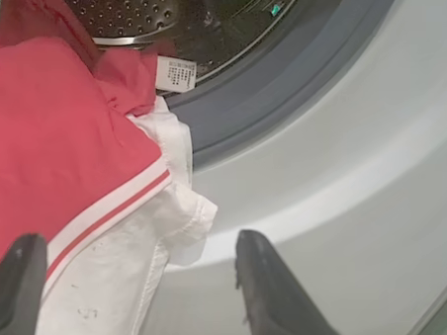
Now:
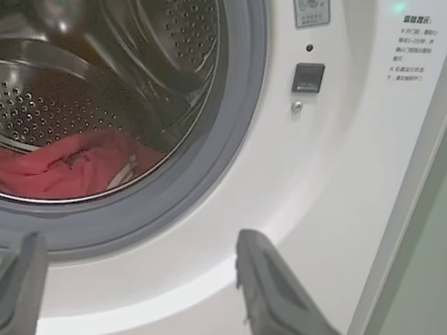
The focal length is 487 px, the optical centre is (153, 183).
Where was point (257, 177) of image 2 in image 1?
[383, 86]
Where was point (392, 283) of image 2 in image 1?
out of view
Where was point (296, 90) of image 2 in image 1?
out of view
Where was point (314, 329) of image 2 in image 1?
on the gripper
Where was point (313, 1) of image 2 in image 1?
out of view
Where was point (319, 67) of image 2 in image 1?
out of view
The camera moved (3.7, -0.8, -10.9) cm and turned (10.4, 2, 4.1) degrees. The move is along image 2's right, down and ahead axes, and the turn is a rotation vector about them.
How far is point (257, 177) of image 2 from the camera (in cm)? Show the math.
Same point in image 1: (383, 86)
Lens distortion: small
Corrected for the turn = (383, 86) rotated by (-10.4, -2, -4.1) degrees = (354, 161)
Disparity in x = 354 - 257 = 97 px
Pixels from centre = 354 - 153 = 201 px
Depth = (focal length · move right - pixels from centre · move ahead) / disparity = (487 · 3.7 - 201 · (-10.9)) / 97 = (1801.9 - (-2190.9)) / 97 = 3992.8 / 97 = 41.2 cm
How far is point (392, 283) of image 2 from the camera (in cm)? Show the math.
Same point in image 1: out of view, so can't triangulate
Depth by eye ≈ 47.9 cm
